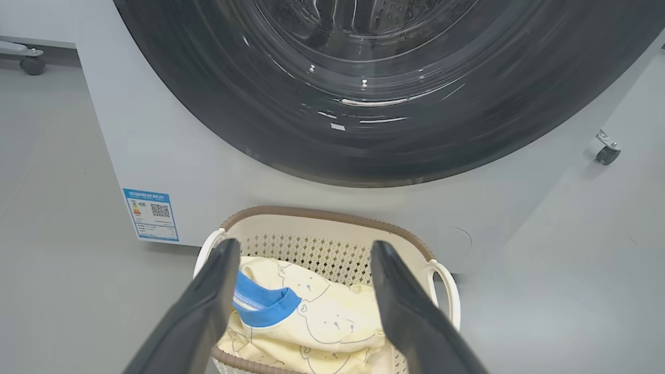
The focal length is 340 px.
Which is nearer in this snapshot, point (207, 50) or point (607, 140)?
point (207, 50)

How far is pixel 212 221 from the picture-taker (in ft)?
1.58

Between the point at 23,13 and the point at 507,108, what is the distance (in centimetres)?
113.4

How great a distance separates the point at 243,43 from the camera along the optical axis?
32.0 centimetres

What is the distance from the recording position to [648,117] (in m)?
1.38

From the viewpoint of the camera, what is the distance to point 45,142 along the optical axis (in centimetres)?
68.1

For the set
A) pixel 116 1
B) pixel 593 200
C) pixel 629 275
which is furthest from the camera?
pixel 593 200

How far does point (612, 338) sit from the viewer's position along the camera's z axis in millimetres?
574

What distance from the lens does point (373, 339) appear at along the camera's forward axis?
1.330ft

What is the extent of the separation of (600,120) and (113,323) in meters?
0.65

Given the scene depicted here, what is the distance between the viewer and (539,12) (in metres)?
0.31

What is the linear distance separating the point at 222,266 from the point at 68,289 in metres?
0.52

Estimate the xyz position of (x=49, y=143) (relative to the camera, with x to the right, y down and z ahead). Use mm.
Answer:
(-612, -97, 680)

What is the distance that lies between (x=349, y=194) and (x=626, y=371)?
0.52 metres

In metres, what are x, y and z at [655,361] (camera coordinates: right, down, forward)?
(0.526, 0.284, 0.555)

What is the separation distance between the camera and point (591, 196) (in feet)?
2.91

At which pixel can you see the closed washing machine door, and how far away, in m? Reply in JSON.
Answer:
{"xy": [222, 106], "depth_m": 0.332}

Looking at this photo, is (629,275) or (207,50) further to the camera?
(629,275)
